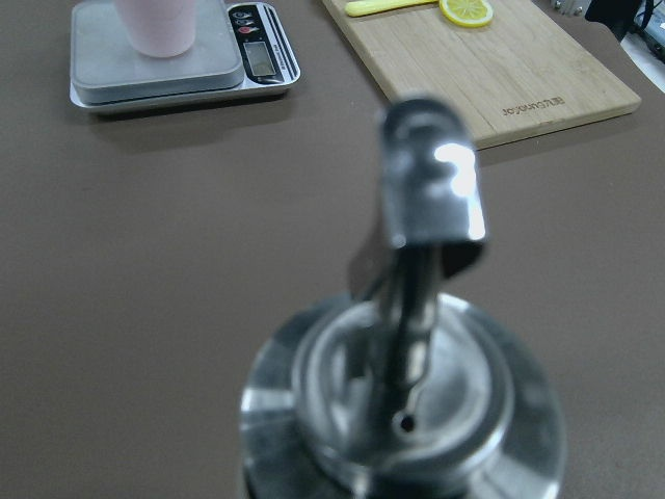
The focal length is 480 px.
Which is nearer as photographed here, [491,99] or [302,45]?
[491,99]

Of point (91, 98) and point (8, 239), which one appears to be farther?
point (91, 98)

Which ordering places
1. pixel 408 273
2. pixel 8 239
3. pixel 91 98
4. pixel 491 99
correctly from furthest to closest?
1. pixel 491 99
2. pixel 91 98
3. pixel 8 239
4. pixel 408 273

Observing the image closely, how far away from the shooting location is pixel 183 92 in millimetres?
424

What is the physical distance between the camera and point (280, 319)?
32.8cm

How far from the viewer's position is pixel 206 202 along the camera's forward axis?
1.259 feet

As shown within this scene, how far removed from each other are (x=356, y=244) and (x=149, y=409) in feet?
0.595

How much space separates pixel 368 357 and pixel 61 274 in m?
0.292

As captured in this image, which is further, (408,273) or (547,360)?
(547,360)

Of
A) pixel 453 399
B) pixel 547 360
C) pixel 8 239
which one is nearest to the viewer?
pixel 453 399

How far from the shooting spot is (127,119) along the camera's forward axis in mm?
434

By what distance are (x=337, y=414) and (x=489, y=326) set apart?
0.185 feet

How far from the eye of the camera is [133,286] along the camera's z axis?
1.100 feet

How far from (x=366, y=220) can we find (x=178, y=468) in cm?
21.7

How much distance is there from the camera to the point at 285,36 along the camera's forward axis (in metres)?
0.489

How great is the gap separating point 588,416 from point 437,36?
39.9cm

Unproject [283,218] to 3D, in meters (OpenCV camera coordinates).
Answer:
(-0.040, -0.023, 0.379)

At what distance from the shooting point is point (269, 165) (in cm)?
41.1

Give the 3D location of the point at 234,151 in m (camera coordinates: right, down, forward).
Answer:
(-0.087, -0.084, 0.418)

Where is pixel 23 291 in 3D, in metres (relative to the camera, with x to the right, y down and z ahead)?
(-0.212, 0.030, 0.327)

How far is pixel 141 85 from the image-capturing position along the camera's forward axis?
1.340ft

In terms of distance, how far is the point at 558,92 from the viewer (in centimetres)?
47.4

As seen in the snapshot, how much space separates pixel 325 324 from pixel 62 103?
420 mm
